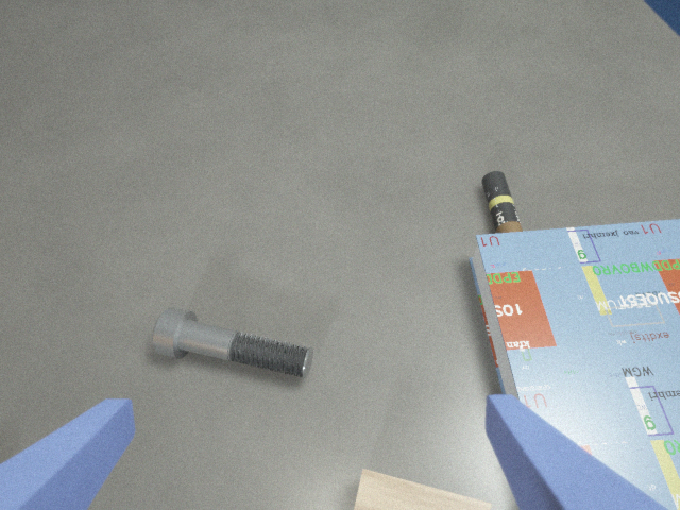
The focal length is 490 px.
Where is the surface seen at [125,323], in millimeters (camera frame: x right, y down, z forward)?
(-119, 38, 275)

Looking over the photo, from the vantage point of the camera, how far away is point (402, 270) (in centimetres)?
28.5

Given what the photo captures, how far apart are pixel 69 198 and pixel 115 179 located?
31 mm

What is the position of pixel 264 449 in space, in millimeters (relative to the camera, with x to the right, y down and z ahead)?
(-36, 93, 234)

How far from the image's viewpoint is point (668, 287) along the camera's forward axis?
0.804 ft

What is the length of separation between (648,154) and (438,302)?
0.602 feet

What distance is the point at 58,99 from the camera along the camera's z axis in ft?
1.268

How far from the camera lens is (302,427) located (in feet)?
0.784

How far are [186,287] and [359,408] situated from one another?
122 millimetres

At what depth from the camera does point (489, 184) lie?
11.90 inches

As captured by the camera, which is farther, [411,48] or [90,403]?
[411,48]

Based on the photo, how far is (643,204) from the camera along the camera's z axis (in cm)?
30.3

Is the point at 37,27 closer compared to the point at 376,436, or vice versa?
the point at 376,436

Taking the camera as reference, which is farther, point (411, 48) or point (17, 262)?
point (411, 48)

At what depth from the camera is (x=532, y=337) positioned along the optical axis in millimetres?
234

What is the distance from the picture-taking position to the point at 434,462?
0.227 metres

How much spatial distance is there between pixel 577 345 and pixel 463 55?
10.18 inches
